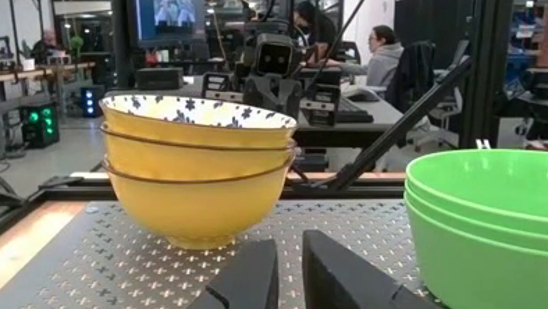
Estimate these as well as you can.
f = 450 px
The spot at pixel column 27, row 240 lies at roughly 23.6 inches from the camera.
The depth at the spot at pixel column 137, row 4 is 42.5 inches.
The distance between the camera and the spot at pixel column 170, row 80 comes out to 46.0 inches.
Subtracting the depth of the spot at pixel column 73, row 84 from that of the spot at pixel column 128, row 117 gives -216.7 inches.
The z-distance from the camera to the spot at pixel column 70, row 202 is 29.6 inches.
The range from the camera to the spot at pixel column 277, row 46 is 23.6 inches.
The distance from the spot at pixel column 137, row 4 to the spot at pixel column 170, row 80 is 7.9 inches.
